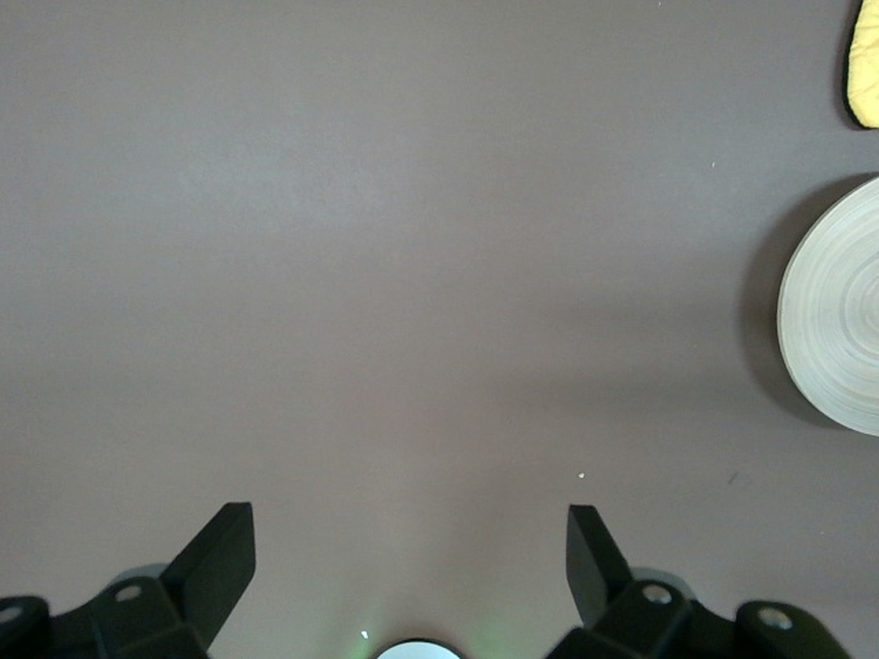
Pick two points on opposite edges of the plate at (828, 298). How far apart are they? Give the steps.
Physical size ~ 23.7 cm
Edges: (828, 212), (828, 415)
Size in pixels = 415 - 212 = 203 px
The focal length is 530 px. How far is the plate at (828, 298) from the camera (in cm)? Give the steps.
Depth = focal length * physical size / size in pixels = 530 * 23.7 / 203 = 61.9 cm
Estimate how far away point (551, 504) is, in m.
0.671
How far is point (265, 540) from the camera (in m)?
0.692
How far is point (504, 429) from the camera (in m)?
0.654
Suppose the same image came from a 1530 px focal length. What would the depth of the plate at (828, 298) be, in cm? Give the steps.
Depth = focal length * physical size / size in pixels = 1530 * 23.7 / 203 = 178.6 cm
